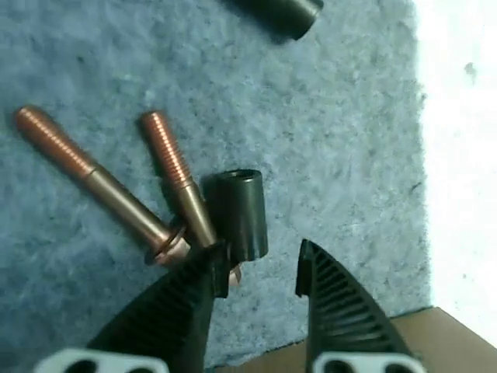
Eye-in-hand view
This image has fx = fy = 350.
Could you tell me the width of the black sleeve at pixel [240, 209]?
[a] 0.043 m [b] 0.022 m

[b]

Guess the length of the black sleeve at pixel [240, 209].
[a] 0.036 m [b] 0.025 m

[a]

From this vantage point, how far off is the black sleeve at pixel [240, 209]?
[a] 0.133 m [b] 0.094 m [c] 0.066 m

[a]

